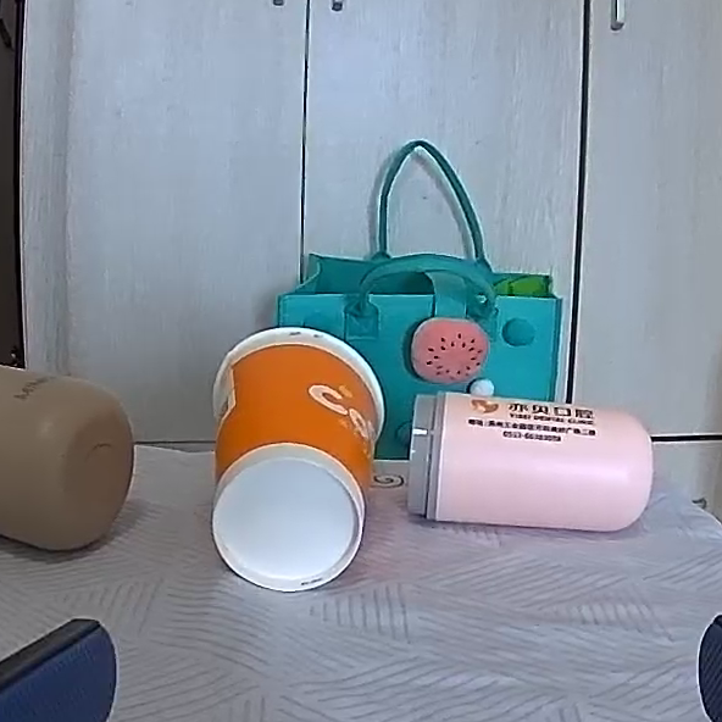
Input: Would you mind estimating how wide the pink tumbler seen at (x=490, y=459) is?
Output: About 57 mm.
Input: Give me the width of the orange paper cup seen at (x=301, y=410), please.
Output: It's about 63 mm across.
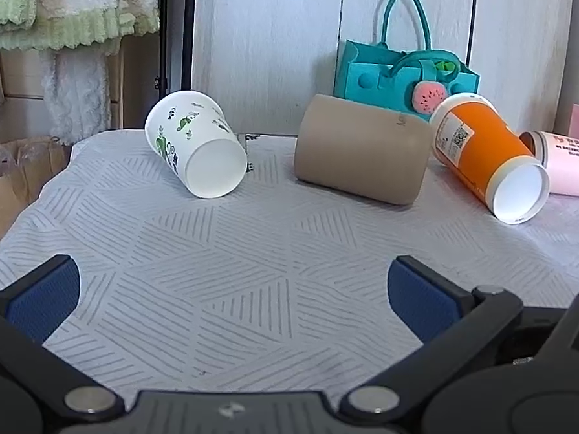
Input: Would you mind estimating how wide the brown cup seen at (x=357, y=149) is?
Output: About 71 mm.
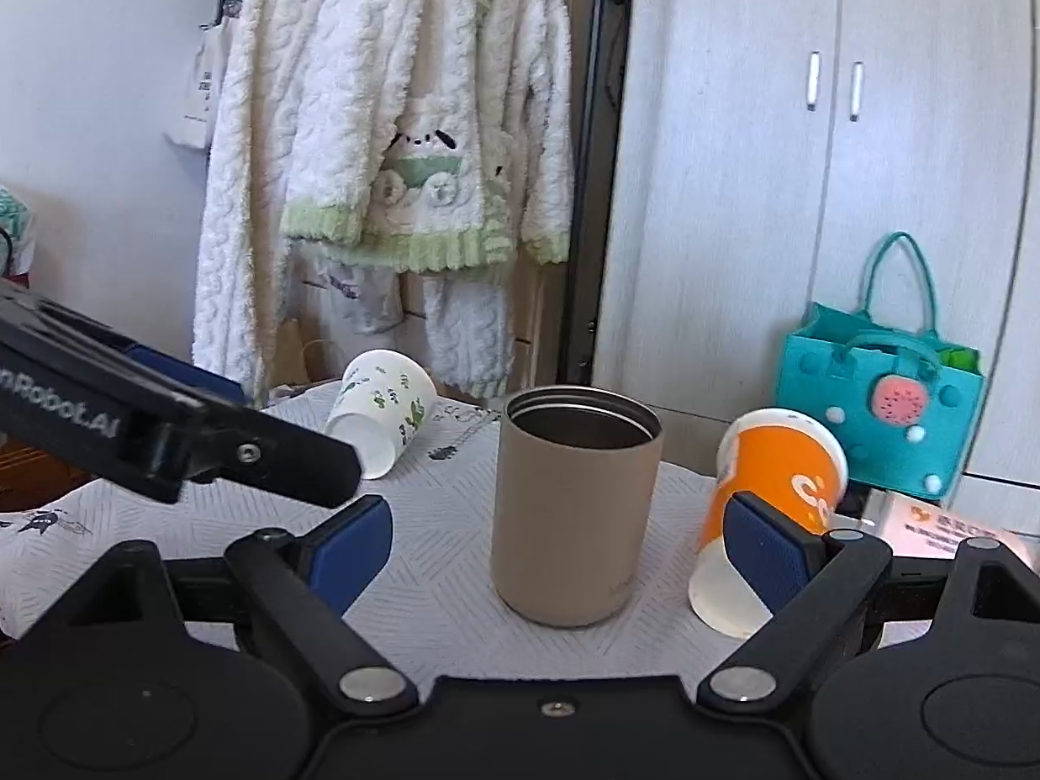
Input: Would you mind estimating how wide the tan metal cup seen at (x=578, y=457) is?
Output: About 69 mm.
